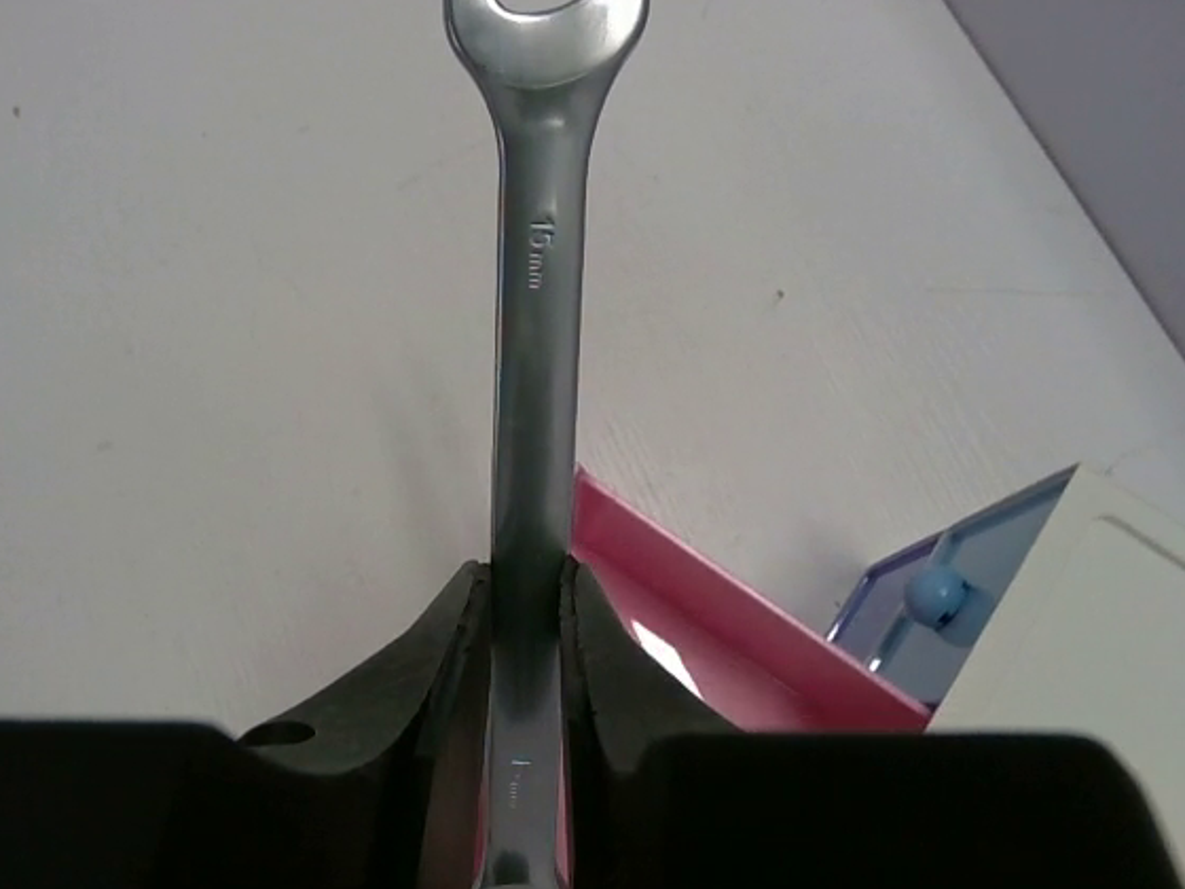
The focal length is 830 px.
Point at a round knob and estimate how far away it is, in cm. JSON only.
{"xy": [936, 593], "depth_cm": 24.6}
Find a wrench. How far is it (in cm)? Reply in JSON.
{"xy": [542, 66], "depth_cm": 12.2}
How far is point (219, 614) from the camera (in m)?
0.365
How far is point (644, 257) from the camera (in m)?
0.415
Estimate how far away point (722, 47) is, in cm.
45.0
